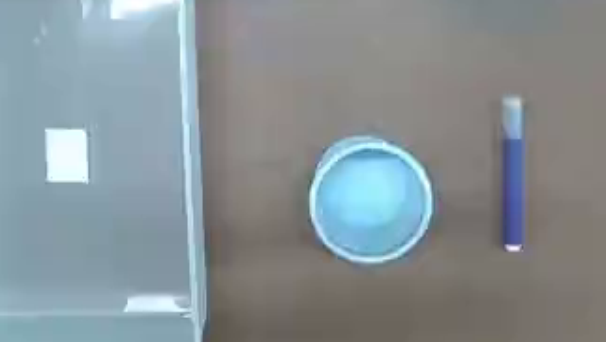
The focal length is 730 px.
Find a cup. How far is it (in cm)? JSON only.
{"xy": [372, 202], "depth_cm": 60.3}
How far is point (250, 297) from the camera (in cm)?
64.9
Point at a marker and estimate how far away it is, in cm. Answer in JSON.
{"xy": [513, 173], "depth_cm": 62.1}
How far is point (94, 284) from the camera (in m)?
0.648
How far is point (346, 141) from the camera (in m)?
0.619
